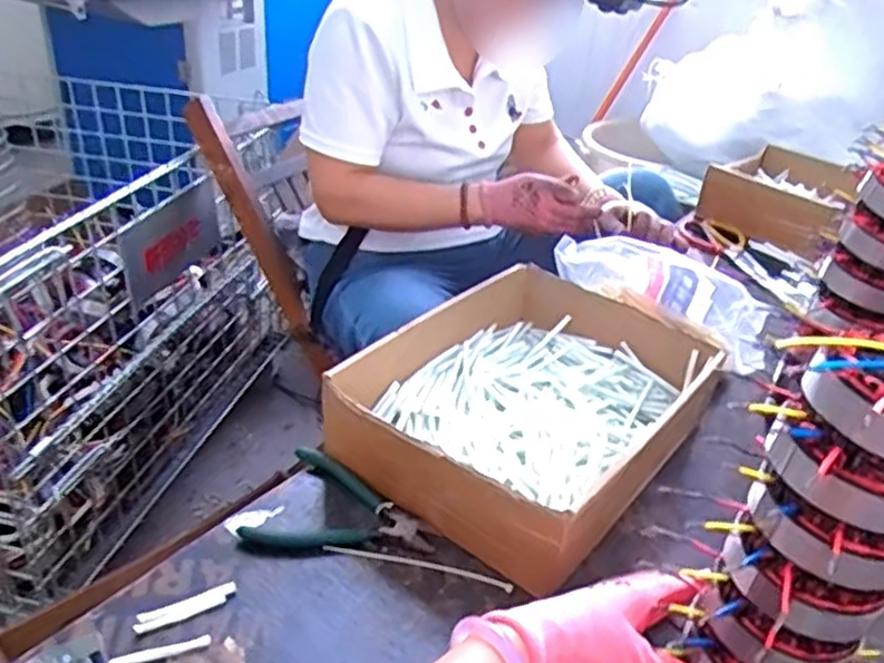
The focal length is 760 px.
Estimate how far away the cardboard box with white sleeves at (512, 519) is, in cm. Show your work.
Edges: (329, 369), (594, 548)
Physical size ~ 29.4 cm
Apparent size = sqrt((594 - 329)**2 + (548 - 369)**2) = 320 px
Depth = focal length * physical size / apparent size = 760 * 29.4 / 320 = 69.8 cm
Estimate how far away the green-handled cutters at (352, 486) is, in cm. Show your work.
Edges: (234, 532), (422, 529)
Physical size ~ 15.2 cm
Apparent size = sqrt((422 - 234)**2 + (532 - 529)**2) = 188 px
Depth = focal length * physical size / apparent size = 760 * 15.2 / 188 = 61.4 cm
